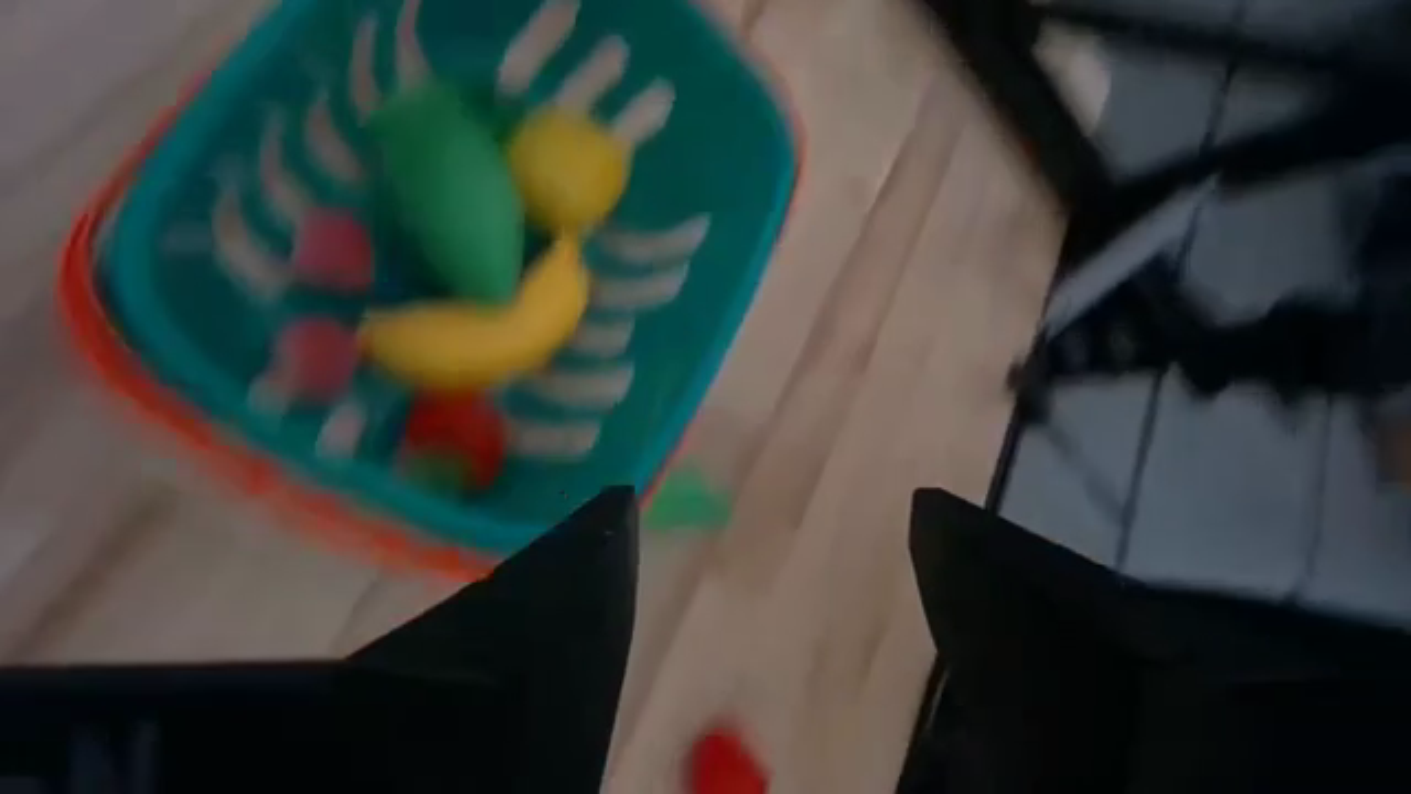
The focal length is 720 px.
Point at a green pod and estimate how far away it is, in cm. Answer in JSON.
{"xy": [444, 168], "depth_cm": 25.3}
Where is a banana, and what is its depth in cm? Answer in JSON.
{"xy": [448, 342], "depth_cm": 25.7}
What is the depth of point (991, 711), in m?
0.083
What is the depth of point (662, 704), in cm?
34.7
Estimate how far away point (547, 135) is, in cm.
29.1
